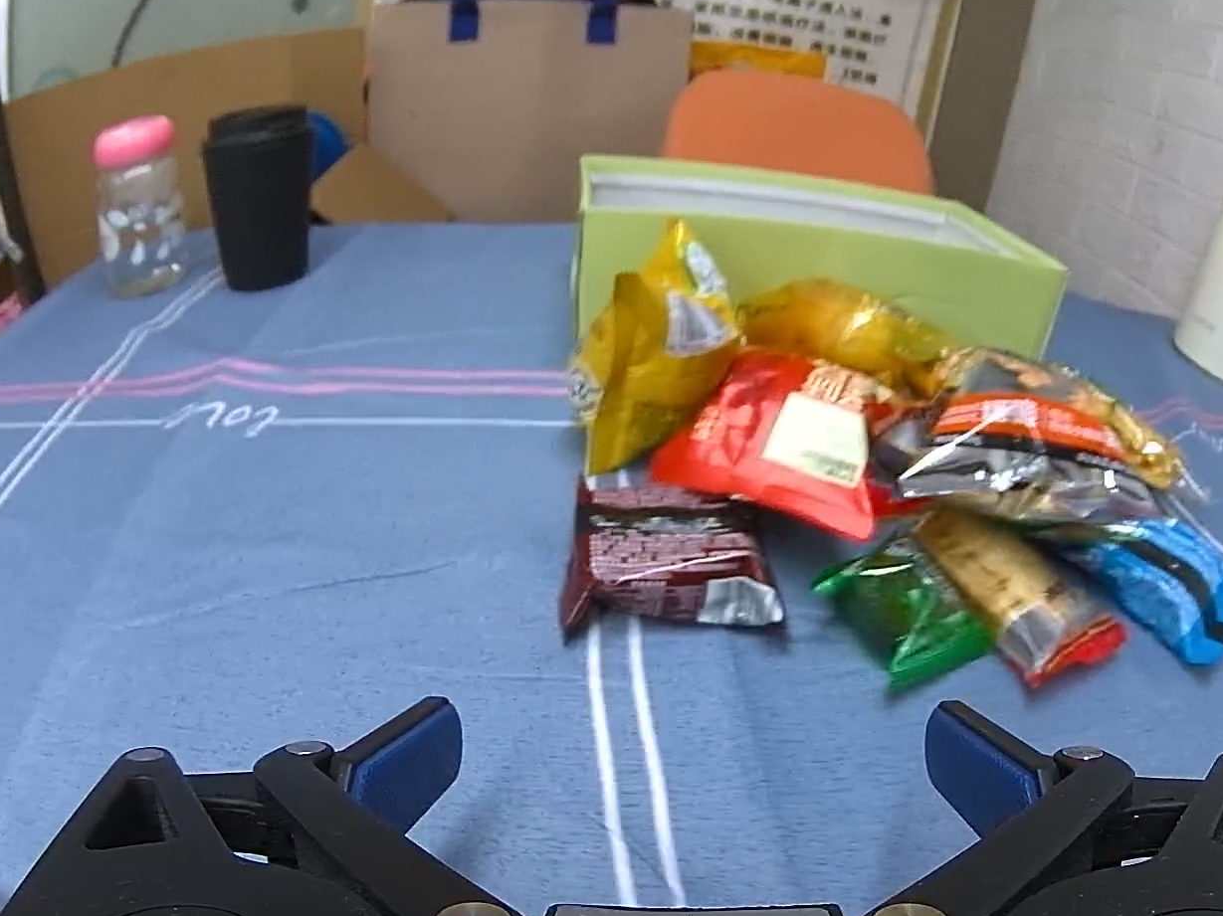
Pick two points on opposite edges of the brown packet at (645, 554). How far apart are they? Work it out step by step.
True size ≈ 6.2 cm
Edges: (570, 556), (761, 551)
Size in the image = √((761 − 570)² + (556 − 551)²) = 191 px
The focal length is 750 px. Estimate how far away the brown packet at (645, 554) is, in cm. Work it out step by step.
Distance = focal length × true size ÷ size in the image = 750 × 6.2 ÷ 191 = 24.3 cm
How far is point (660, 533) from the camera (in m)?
0.24
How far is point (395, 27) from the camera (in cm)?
72.0
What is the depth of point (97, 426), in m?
0.29
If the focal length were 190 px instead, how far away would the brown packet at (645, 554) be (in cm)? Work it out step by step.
Distance = focal length × true size ÷ size in the image = 190 × 6.2 ÷ 191 = 6.2 cm
